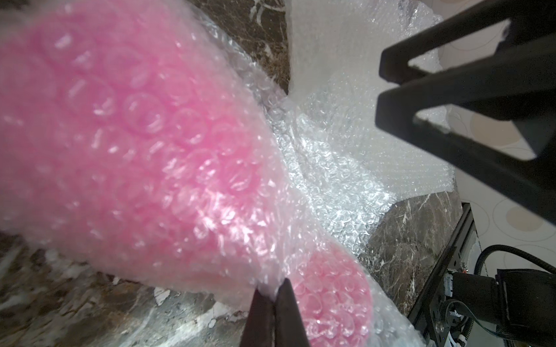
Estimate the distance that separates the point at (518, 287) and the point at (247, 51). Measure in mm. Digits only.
452

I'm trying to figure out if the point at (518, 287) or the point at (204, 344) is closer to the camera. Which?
point at (204, 344)

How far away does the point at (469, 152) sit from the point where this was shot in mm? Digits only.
90

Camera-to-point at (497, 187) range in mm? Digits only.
88

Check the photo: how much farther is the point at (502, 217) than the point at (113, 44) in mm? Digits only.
526

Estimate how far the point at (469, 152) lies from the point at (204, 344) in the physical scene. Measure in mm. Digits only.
174

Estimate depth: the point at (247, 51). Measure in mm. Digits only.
195

